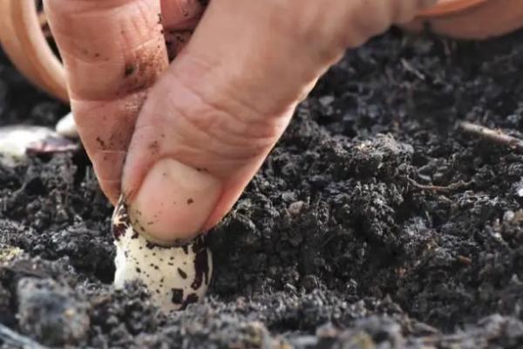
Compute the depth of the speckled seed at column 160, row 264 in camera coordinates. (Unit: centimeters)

20.1 centimeters

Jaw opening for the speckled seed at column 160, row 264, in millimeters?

12 millimeters

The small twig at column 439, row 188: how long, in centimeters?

1.1 centimeters

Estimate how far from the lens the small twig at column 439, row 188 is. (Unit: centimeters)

21.9 centimeters

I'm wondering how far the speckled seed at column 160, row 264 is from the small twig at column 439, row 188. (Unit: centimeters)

5.4 centimeters

